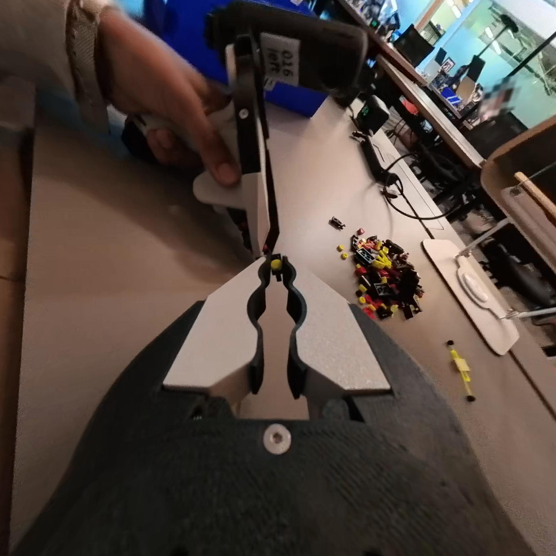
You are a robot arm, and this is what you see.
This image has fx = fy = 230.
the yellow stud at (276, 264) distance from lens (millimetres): 142
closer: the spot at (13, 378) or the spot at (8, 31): spot at (13, 378)
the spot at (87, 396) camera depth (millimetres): 120
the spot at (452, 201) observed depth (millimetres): 3066
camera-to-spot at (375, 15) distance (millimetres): 2195
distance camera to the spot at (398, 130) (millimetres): 4100
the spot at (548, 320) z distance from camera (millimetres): 2920
